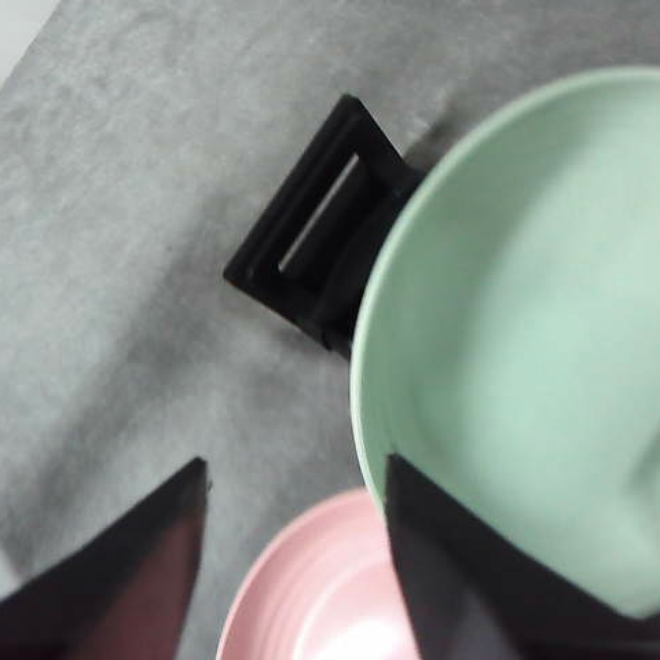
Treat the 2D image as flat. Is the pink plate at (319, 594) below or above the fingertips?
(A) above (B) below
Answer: B
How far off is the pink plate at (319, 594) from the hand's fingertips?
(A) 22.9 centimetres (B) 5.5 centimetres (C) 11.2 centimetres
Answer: A
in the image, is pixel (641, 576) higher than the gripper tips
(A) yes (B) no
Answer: B
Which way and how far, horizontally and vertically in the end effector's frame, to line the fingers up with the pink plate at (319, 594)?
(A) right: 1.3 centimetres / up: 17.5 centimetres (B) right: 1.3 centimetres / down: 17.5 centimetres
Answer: B
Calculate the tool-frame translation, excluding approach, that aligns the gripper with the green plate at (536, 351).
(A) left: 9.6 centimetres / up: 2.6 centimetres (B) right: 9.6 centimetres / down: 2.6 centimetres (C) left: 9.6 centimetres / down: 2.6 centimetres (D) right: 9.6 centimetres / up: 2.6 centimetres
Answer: B
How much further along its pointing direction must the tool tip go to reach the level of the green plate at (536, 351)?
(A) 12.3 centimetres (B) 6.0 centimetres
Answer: A
